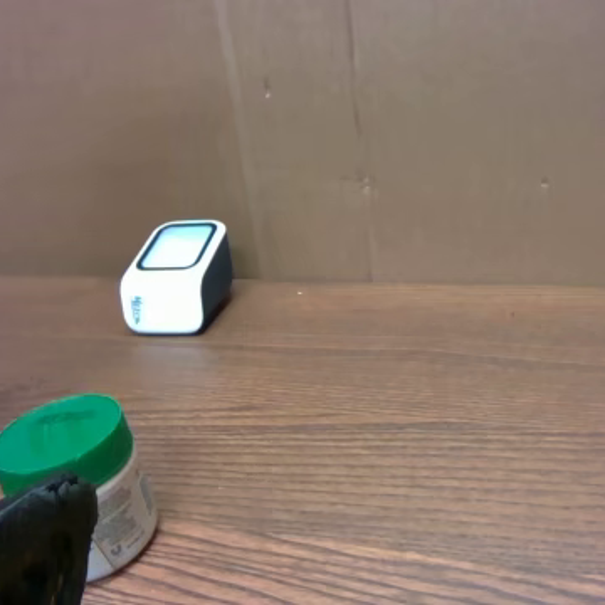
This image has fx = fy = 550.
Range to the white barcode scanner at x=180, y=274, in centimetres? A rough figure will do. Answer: 55 centimetres.
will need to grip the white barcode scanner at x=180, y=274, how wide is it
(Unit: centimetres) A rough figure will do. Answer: About 11 centimetres across.
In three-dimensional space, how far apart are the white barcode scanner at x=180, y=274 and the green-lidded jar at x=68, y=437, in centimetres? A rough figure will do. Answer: I'd say 29 centimetres.
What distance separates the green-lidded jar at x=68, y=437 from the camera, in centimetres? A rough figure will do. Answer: Somewhere near 29 centimetres.
